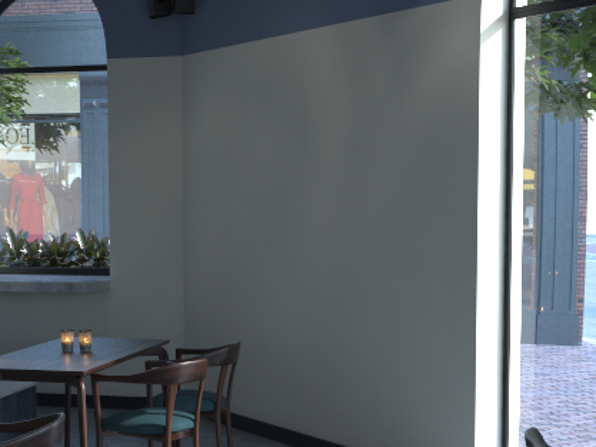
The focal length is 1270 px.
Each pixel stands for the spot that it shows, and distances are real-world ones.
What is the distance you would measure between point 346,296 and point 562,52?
6.76ft

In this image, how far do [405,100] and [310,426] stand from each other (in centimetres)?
223

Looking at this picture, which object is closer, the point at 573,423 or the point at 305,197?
the point at 573,423

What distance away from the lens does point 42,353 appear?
713cm

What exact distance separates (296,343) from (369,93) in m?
1.74

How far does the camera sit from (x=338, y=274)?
25.7 feet

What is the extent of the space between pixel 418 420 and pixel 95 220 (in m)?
3.98

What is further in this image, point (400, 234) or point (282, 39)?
point (282, 39)

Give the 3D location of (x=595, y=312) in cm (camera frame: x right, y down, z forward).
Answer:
(146, 44, 635)

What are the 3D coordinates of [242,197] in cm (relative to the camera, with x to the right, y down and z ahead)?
(-39, -18, 879)

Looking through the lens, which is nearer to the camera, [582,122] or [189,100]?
[582,122]

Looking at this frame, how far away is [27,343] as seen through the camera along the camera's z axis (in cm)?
982

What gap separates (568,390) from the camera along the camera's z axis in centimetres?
651

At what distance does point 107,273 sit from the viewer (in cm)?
1017

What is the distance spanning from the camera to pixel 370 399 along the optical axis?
756cm

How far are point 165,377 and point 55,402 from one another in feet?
11.7

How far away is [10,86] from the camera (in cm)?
1033

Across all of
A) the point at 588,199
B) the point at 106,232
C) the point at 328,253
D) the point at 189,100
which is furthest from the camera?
the point at 106,232

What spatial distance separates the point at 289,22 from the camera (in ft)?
27.1

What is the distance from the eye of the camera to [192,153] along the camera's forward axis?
30.8 ft

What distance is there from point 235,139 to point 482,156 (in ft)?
8.32

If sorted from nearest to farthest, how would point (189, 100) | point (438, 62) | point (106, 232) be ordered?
point (438, 62) → point (189, 100) → point (106, 232)

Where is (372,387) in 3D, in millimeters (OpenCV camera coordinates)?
(442, 980, 7549)
